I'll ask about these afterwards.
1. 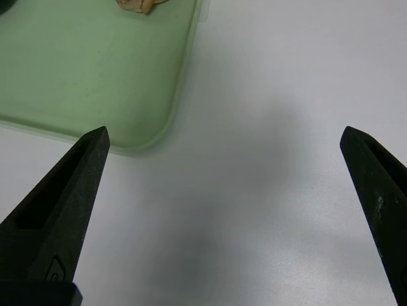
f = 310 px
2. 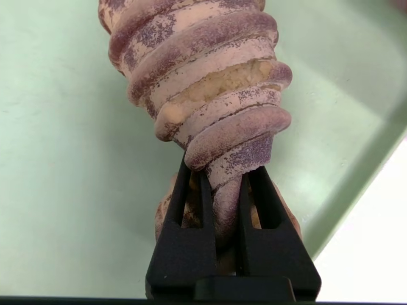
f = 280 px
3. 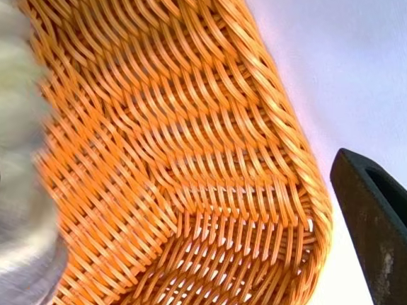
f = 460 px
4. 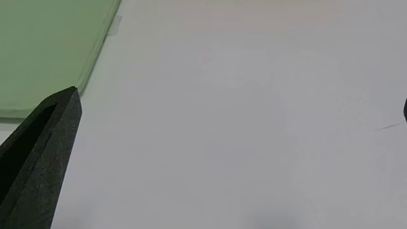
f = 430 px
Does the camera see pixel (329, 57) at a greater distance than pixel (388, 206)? yes
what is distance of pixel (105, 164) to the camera 9.5 inches
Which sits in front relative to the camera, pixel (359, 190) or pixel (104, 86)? pixel (359, 190)
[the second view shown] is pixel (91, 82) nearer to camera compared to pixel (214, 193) no
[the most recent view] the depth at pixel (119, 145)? 9.9 inches
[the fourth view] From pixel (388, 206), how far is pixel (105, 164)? 6.1 inches
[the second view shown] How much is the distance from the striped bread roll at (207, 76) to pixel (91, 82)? 3.4 inches
